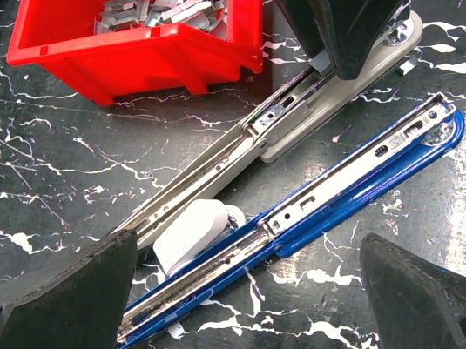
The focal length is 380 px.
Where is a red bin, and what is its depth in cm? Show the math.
Location: (140, 60)
Endpoints: (10, 43), (260, 43)
Size in pixels = 260 - 10 = 250 px
True size ~ 18.4 cm
Distance = focal length * true size / size in pixels = 380 * 18.4 / 250 = 28.0 cm
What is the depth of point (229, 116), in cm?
30.0
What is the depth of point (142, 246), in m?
0.276
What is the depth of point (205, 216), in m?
0.232
